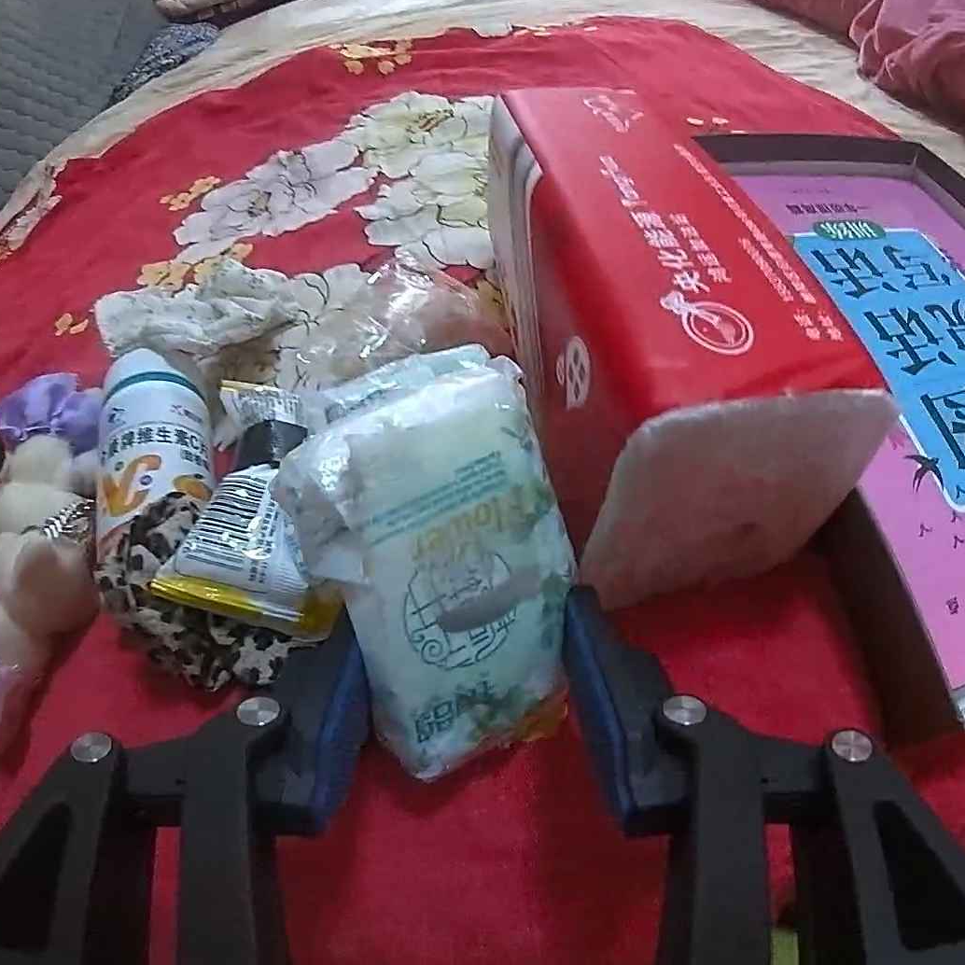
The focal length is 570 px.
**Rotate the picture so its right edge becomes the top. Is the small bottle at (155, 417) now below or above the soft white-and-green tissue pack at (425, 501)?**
below

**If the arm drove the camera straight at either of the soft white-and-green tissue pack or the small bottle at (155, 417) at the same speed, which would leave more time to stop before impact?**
the small bottle

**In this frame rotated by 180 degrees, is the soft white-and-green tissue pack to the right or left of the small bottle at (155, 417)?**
left

